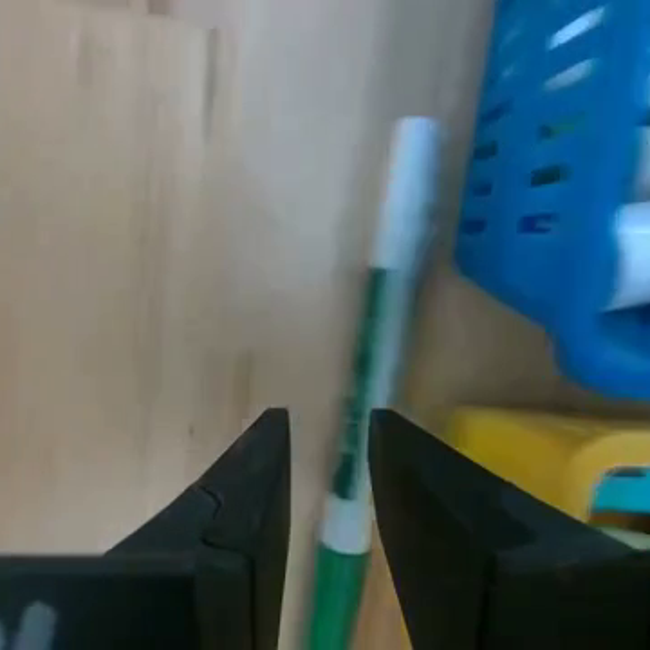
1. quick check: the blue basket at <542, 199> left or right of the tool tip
right
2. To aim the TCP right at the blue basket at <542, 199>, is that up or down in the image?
up
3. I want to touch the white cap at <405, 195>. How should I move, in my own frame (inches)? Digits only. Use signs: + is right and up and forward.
(+0.7, +1.5, +1.1)
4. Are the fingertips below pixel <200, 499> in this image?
no
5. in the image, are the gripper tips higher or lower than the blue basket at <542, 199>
lower
